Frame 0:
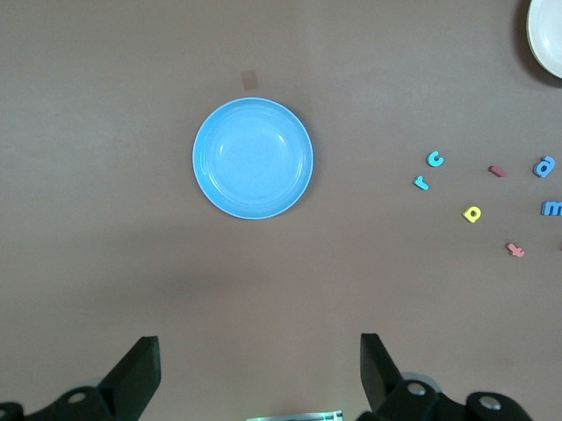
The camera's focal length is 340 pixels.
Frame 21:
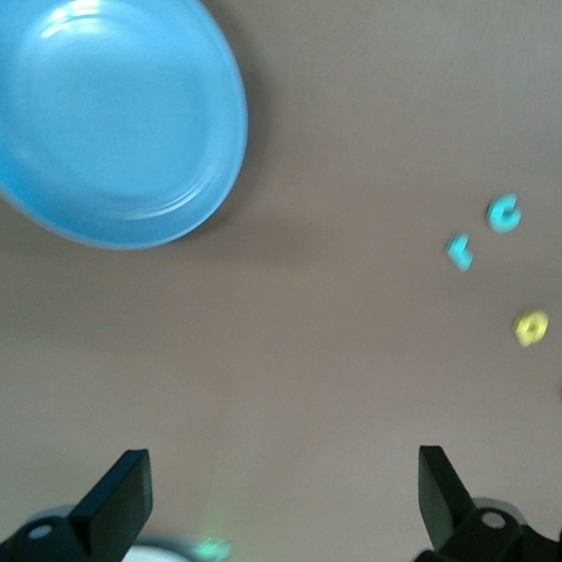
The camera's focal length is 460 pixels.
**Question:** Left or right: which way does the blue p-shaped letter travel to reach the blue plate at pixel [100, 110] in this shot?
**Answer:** Left

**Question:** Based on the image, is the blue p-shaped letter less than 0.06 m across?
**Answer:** Yes

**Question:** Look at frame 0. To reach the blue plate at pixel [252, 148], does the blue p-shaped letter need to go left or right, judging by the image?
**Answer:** Left

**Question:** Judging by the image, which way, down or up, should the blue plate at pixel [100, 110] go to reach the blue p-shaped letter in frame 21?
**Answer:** Down

